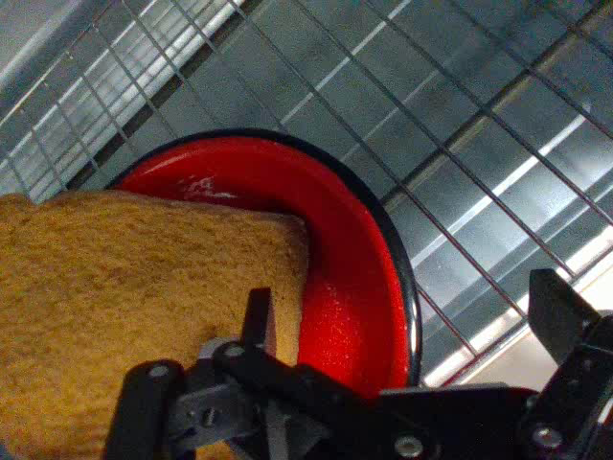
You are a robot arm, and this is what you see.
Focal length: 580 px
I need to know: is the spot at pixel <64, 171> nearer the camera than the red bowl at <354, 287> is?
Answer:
no
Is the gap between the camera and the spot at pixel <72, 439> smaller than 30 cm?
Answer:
yes
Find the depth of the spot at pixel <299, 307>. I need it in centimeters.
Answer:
22.6 cm
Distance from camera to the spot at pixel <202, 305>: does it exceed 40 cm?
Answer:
no
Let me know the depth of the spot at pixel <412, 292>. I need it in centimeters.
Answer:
19.1 cm
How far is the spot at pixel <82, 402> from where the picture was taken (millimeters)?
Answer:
204 mm
